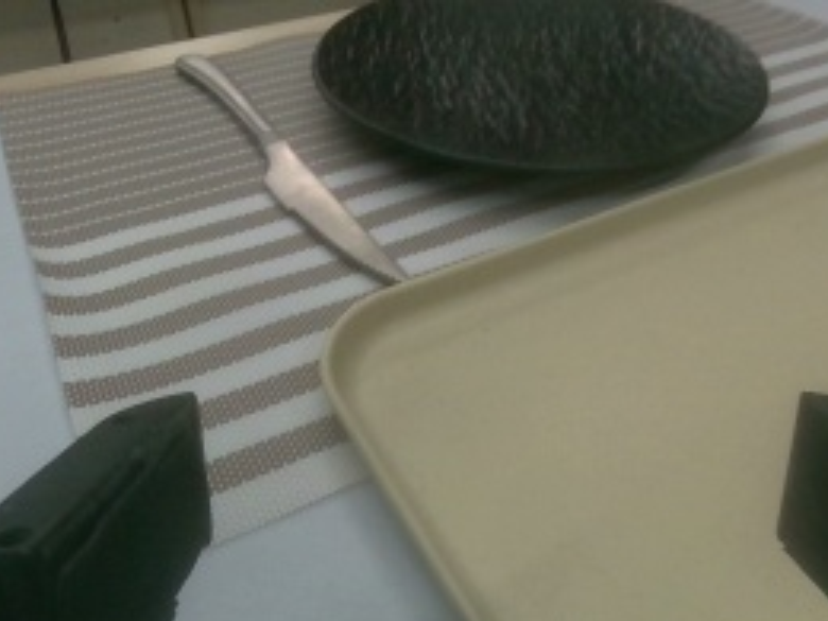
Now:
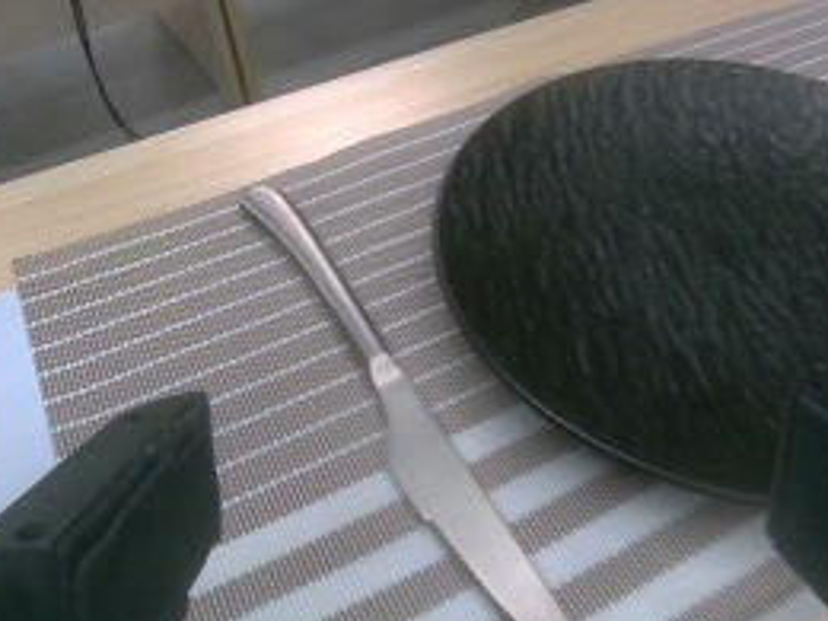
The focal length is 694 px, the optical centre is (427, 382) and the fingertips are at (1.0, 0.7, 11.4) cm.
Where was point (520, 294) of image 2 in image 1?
[376, 94]
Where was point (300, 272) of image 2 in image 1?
[217, 100]
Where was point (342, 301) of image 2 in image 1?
[246, 111]
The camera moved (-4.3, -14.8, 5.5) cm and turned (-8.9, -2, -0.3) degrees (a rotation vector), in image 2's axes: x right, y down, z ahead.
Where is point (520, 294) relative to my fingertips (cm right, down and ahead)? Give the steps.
Same point in image 1: (376, 94)
Lens distortion: small
Without the rotation = (376, 94) rotated by (8.9, 2, 0.3) degrees = (399, -42)
Shift in y = -42 - 294 = -336 px
Pixels from centre = -42 - 382 = -424 px
Depth = (focal length * move down - pixels from centre * move ahead) / shift = (694 * (-14.8) - (-424) * 5.5) / (-336) = (-10271.2 - (-2332)) / (-336) = -7939.2 / (-336) = 23.6 cm
Right of the camera = (x - centre x) * depth / focal length = (520 - 427) * 23.6 / 694 = 3.2 cm
Down from the camera = (y - centre y) * depth / focal length = (294 - 382) * 23.6 / 694 = -3.0 cm
Offset = (right, down, depth) - fingertips = (3.2, -3.0, 23.6) - (1.0, 0.7, 11.4) = (2.2, -3.7, 12.2) cm
Would closing now pinch that exact spot? no
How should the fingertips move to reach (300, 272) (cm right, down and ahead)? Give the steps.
Same point in image 1: (217, 100)
Lens distortion: small
Without the rotation = (217, 100) rotated by (8.9, 2, 0.3) degrees = (229, -33)
Shift in y = -33 - 272 = -305 px
Pixels from centre = -33 - 382 = -415 px
Depth = (focal length * move down - pixels from centre * move ahead) / shift = (694 * (-14.8) - (-415) * 5.5) / (-305) = (-10271.2 - (-2282.5)) / (-305) = -7988.7 / (-305) = 26.2 cm
Right of the camera = (x - centre x) * depth / focal length = (300 - 427) * 26.2 / 694 = -4.8 cm
Down from the camera = (y - centre y) * depth / focal length = (272 - 382) * 26.2 / 694 = -4.2 cm
Offset = (right, down, depth) - fingertips = (-4.8, -4.2, 26.2) - (1.0, 0.7, 11.4) = (-5.8, -4.9, 14.8) cm
Would closing now pinch that exact spot? no
